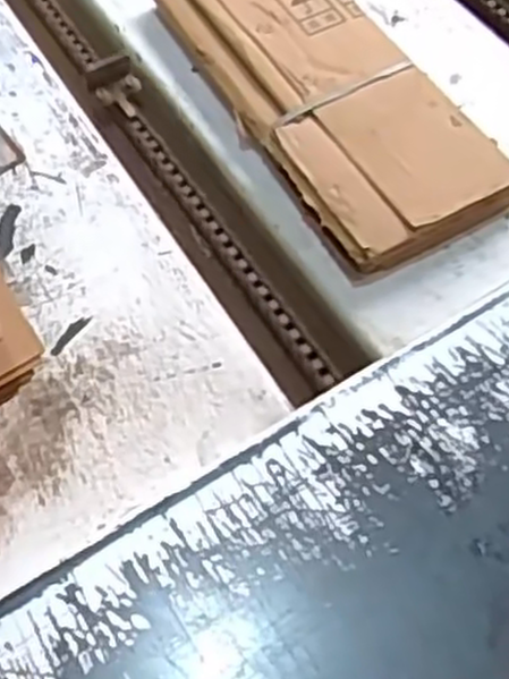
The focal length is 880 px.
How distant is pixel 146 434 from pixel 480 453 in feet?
0.882

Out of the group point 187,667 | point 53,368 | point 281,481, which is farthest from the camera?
point 53,368

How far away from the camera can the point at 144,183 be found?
2.964ft

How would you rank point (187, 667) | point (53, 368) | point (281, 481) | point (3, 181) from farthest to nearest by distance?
point (3, 181) → point (53, 368) → point (281, 481) → point (187, 667)

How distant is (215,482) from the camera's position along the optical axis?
0.694 m

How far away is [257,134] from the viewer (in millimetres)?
860

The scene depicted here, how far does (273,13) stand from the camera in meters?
0.909

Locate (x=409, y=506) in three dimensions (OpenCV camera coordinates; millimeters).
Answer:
(115, 122, 689)

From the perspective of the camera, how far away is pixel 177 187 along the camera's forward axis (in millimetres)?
894

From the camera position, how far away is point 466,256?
2.788 feet

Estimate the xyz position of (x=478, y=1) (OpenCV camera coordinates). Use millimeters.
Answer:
(255, -382, 974)

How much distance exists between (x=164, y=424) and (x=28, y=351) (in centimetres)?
15.6

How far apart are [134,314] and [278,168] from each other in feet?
0.656

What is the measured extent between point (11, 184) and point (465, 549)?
531 mm

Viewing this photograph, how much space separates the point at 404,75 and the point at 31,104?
1.277 feet

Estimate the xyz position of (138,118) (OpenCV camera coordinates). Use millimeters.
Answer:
(-123, -234, 912)

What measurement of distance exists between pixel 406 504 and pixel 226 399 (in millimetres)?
177

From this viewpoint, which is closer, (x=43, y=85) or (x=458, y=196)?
(x=458, y=196)

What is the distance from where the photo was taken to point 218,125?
893 mm

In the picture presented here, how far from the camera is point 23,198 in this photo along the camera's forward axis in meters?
0.851

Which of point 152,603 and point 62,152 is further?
point 62,152

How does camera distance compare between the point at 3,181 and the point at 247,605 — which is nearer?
the point at 247,605

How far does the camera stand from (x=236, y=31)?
0.895 meters
